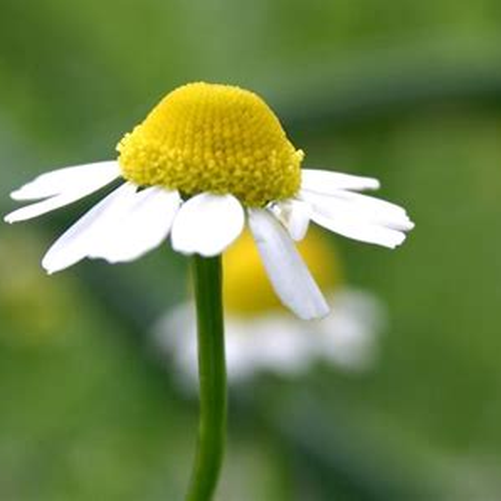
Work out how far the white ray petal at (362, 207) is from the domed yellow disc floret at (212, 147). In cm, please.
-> 0.8 centimeters
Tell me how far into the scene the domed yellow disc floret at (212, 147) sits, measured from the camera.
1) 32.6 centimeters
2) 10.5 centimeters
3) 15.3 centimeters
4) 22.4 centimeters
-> 2
